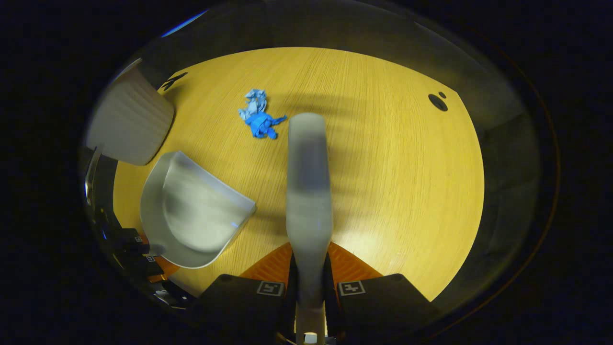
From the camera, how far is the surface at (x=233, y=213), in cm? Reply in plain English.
Along the camera's viewing axis, the surface at (x=233, y=213) is 17.6 cm out.

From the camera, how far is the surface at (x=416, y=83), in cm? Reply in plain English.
Along the camera's viewing axis, the surface at (x=416, y=83) is 19.7 cm out.

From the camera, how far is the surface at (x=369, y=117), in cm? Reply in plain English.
Along the camera's viewing axis, the surface at (x=369, y=117) is 19.0 cm out.

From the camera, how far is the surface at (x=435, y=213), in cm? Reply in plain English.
Along the camera's viewing axis, the surface at (x=435, y=213) is 16.5 cm out.

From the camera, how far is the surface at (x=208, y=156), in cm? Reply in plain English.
Along the camera's viewing axis, the surface at (x=208, y=156) is 19.5 cm out.

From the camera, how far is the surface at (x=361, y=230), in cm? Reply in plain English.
Along the camera's viewing axis, the surface at (x=361, y=230) is 16.9 cm out.

